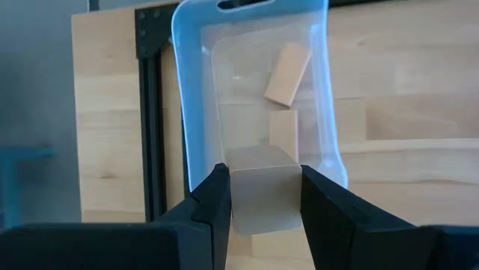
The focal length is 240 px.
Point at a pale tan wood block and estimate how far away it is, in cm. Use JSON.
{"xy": [295, 55], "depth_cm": 28.7}
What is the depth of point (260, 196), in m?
0.100
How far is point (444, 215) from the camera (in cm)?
25.6
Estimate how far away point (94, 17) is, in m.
0.345
